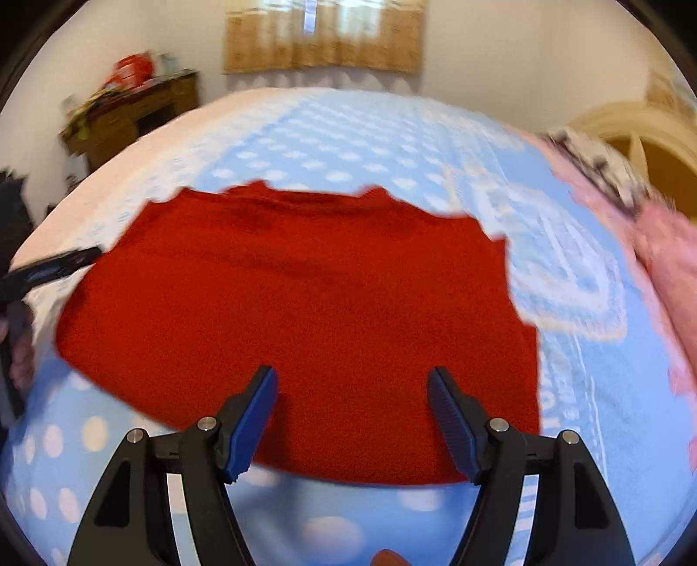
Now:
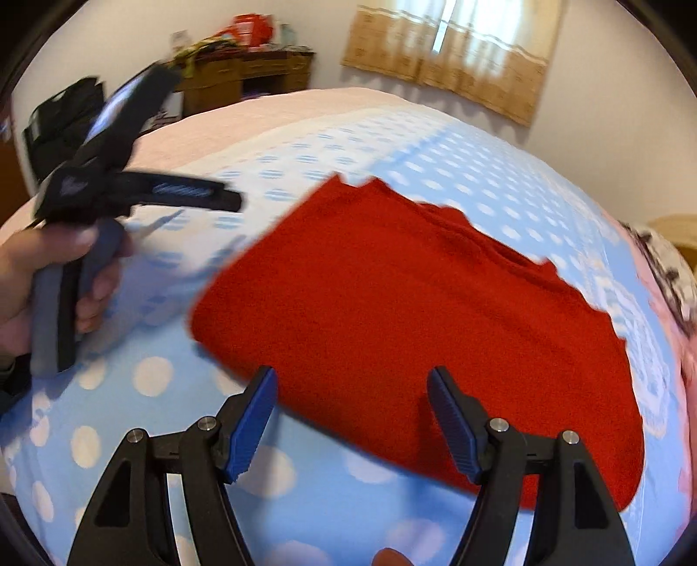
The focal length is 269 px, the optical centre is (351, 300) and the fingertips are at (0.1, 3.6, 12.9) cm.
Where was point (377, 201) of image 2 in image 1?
[183, 206]
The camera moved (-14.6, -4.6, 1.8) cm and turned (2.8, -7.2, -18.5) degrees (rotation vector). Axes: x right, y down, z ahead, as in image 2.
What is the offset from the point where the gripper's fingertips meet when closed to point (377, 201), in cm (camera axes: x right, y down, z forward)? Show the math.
In image 1: (183, 206)
Lens distortion: too large to triangulate
Depth ≈ 26.4 cm
Right of the camera ≈ 2.7 cm
Down from the camera ≈ -10.3 cm
Offset = (right, down, depth) - fingertips = (2.7, -10.3, 26.4) - (0.1, 3.6, 12.9) = (2.6, -13.9, 13.5) cm
Is that point where the fingertips would close? no
